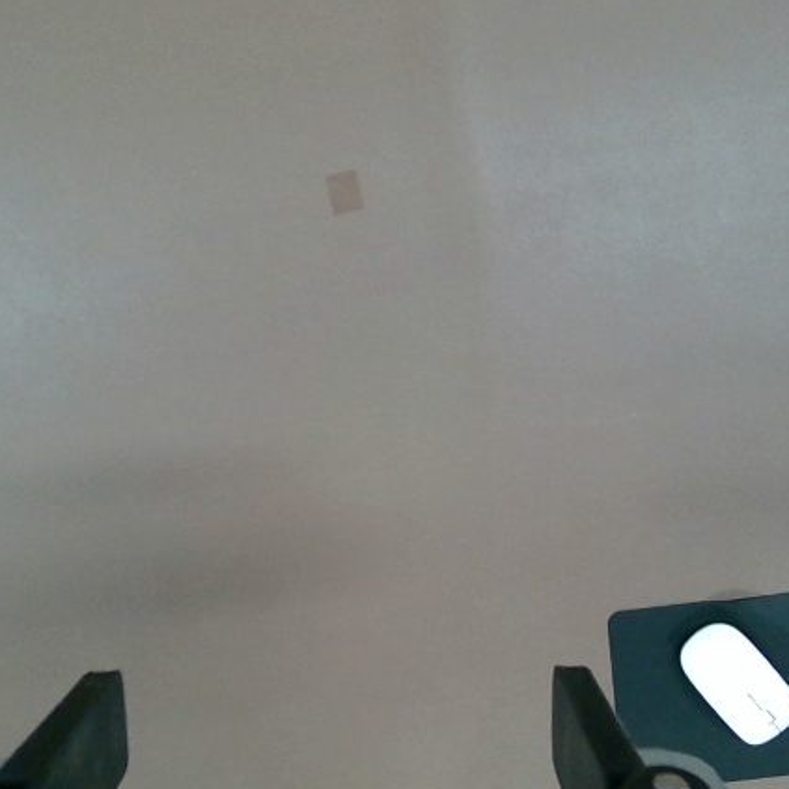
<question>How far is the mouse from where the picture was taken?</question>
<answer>0.567 m</answer>
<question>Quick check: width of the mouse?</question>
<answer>0.057 m</answer>
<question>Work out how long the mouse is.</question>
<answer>0.107 m</answer>
